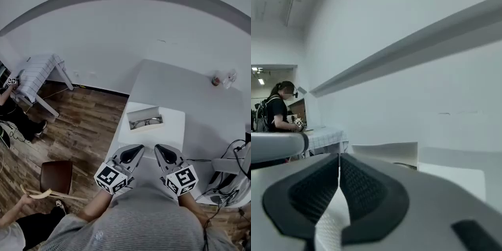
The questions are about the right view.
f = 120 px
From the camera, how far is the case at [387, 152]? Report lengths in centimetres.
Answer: The camera is 29.2 centimetres from the case at [387, 152].
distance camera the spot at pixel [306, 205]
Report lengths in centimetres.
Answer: Close to 7.0 centimetres.
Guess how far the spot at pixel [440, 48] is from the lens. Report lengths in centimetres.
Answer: It's roughly 65.0 centimetres from the lens.
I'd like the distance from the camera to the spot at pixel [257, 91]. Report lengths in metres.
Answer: That's 3.028 metres.
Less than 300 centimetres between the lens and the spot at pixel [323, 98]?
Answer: yep
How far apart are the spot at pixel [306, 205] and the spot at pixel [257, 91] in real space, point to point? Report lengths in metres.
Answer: Close to 5.571 metres.
